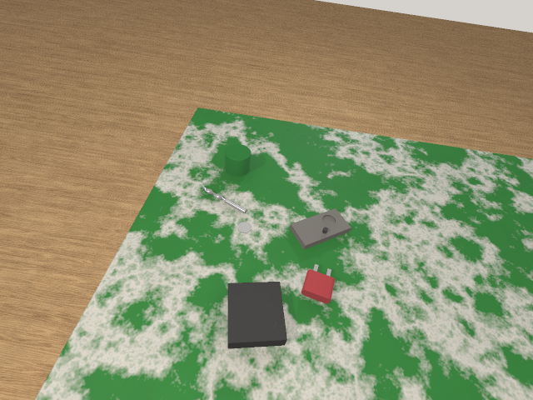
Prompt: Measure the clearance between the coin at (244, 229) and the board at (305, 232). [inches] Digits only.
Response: 2.9

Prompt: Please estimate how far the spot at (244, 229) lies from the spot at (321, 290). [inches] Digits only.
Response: 6.9

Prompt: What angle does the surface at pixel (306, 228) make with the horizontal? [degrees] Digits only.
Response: 0

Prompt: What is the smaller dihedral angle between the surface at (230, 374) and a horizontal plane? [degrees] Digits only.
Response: 0

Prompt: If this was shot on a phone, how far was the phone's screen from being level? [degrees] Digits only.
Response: 43

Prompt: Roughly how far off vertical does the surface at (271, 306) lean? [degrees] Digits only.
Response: 90

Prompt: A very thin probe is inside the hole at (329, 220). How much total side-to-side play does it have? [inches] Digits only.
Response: 1.0

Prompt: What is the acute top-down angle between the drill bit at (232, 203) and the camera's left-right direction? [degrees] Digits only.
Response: 33

